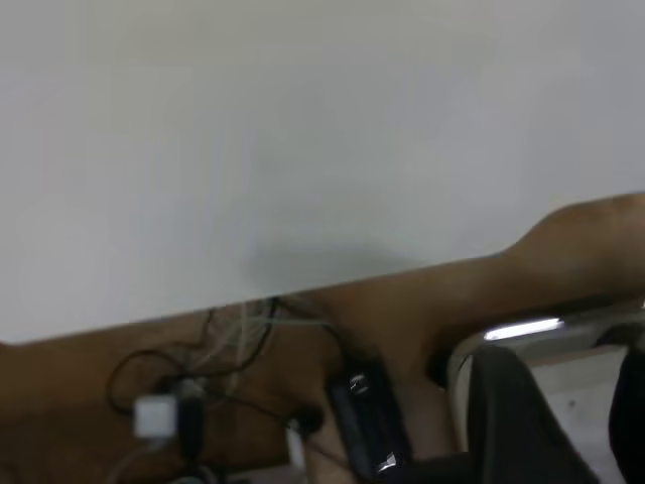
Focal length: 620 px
Operator: am i right that the spot at column 398, row 402 is further from camera than the spot at column 259, row 92
Return a boolean.
Robot: true
Operator: depth of the spot at column 127, row 425
Robot: 1.553 m
Operator: What depth would a depth sensor at the camera report for the spot at column 172, row 124?
Robot: 0.485 m
Operator: I need to know which of the spot at column 250, row 358 and the spot at column 447, row 19 is farther from the camera.
Robot: the spot at column 250, row 358
Operator: Tell me the distance between the camera and the spot at column 596, row 168.
Robot: 0.459 m
Operator: How far does the spot at column 127, row 425 sit from the spot at column 596, row 168?
Robot: 1.391 m
Operator: Judging from the image, how far is the spot at column 259, row 92 from the spot at column 172, row 124?
Robot: 0.073 m
Operator: How far would I have to move to get from the spot at column 447, row 19 to the spot at column 398, row 402 in a straight line?
Robot: 1.191 m
